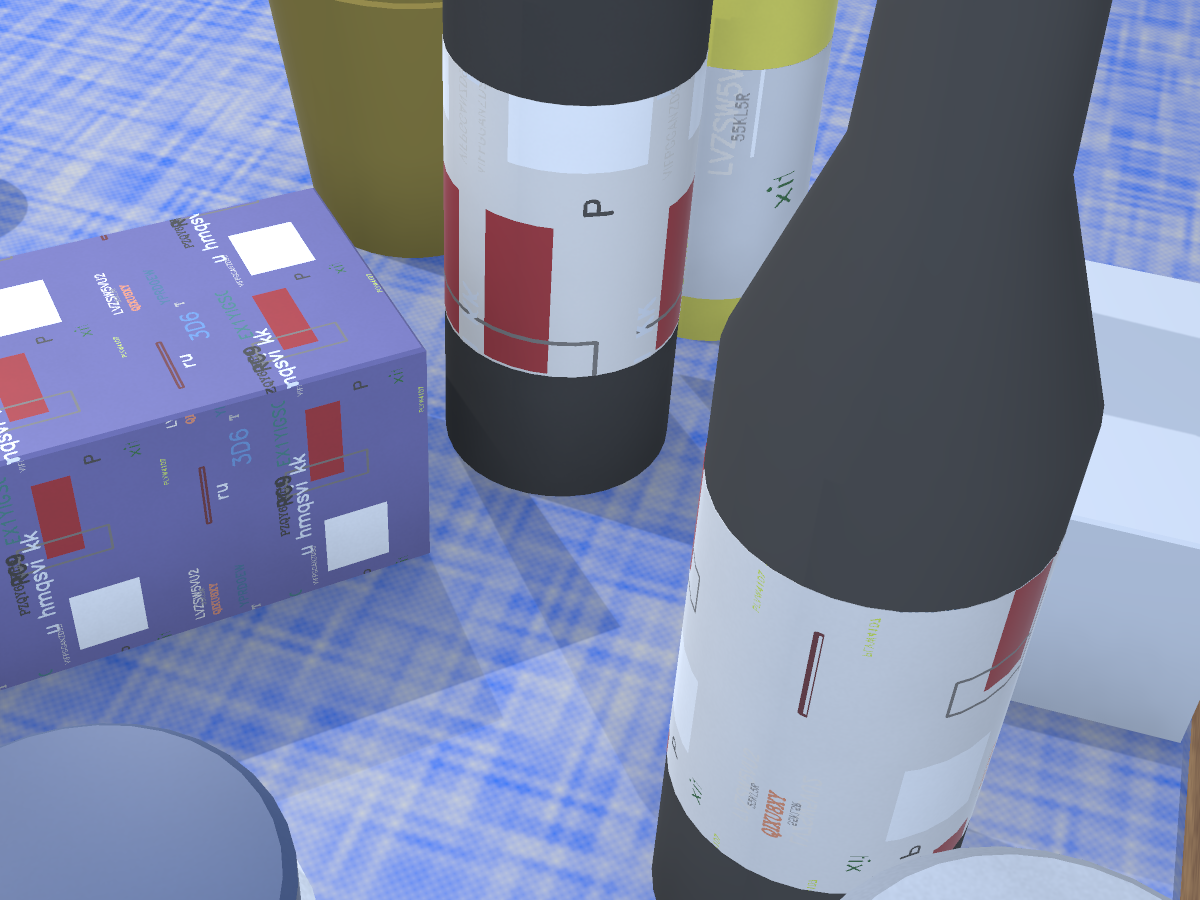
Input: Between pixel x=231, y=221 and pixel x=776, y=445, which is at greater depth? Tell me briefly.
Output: Pixel x=231, y=221 is the farther one.
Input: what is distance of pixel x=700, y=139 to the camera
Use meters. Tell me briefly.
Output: Pixel x=700, y=139 sits about 0.449 m away.
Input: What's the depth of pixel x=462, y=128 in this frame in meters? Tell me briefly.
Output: Close to 0.382 m.
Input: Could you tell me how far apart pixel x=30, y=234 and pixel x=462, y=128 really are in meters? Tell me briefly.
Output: Roughly 0.192 m.
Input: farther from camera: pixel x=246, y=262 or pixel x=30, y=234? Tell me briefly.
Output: Pixel x=30, y=234, I'd say.
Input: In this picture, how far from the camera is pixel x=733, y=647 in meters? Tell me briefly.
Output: 0.282 m.
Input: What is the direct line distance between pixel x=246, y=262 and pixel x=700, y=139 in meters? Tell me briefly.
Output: About 0.126 m, straight-line.
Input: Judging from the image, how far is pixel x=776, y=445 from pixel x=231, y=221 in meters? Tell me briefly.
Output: Roughly 0.204 m in a straight line.
